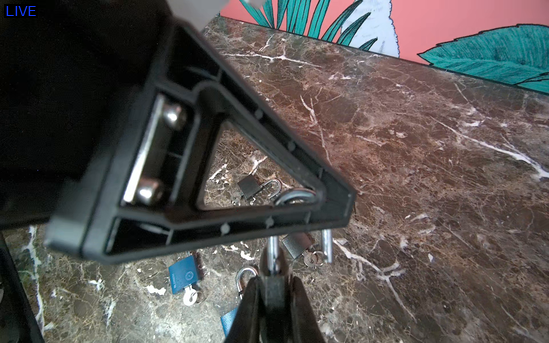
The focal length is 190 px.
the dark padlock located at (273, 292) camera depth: 78 mm
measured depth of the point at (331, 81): 394 mm
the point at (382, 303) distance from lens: 223 mm
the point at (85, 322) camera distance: 268 mm
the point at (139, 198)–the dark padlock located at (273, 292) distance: 58 mm
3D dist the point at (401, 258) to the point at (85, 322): 434 mm
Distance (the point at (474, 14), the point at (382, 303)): 454 mm
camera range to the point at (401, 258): 239 mm
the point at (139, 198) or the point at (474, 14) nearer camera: The point at (139, 198)
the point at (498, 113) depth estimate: 304 mm
